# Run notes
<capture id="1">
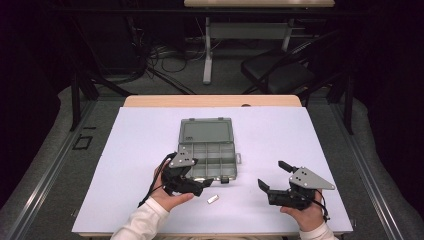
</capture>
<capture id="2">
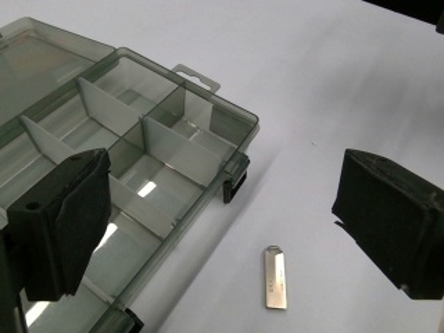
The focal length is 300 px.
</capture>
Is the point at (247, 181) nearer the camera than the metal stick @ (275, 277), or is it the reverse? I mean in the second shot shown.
The metal stick @ (275, 277).
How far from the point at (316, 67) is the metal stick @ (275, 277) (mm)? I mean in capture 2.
231 mm.
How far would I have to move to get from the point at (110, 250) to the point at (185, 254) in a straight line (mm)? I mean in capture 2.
48 mm.
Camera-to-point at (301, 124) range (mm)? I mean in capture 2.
275 mm.
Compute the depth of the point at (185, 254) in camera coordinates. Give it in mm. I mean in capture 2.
194 mm.
